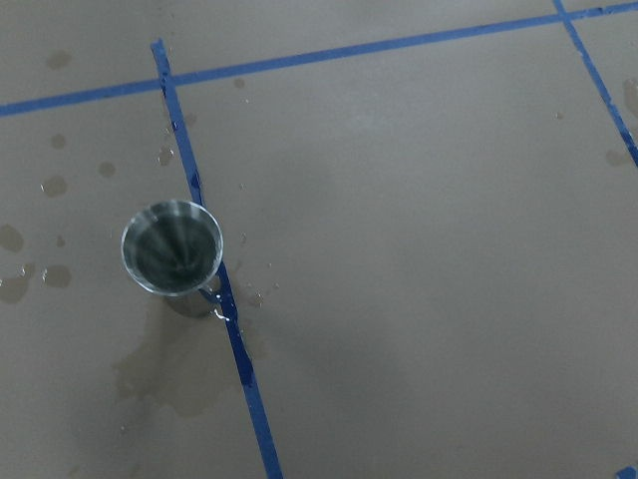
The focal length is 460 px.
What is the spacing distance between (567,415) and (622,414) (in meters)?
0.048

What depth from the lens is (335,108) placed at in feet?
1.307

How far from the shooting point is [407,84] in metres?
0.418

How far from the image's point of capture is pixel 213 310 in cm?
33.3

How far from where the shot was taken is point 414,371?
0.344 m

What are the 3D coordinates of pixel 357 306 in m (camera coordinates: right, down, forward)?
(0.029, 0.049, 0.352)

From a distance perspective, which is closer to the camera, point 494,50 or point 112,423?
point 112,423

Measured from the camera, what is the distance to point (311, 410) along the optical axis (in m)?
0.324

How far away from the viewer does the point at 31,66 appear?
363 mm

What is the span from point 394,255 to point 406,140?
10.6cm

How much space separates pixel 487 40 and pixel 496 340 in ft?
0.941

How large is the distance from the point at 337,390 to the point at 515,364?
0.467ft

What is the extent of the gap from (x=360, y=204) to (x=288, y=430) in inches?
7.05

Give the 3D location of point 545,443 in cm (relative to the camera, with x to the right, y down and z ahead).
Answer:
(16.9, 15.0, 34.5)

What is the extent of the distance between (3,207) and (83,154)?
0.066 meters

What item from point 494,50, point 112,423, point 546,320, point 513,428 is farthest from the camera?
point 494,50

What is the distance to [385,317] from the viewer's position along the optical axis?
0.353 meters

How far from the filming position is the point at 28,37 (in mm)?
370

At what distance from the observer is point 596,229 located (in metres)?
0.407

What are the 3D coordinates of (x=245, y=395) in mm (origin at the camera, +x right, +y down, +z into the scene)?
(-51, 106, 320)

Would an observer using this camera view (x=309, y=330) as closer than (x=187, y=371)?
No

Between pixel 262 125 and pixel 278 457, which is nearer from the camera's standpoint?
pixel 278 457

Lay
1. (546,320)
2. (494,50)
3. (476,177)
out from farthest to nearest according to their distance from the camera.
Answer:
(494,50), (476,177), (546,320)
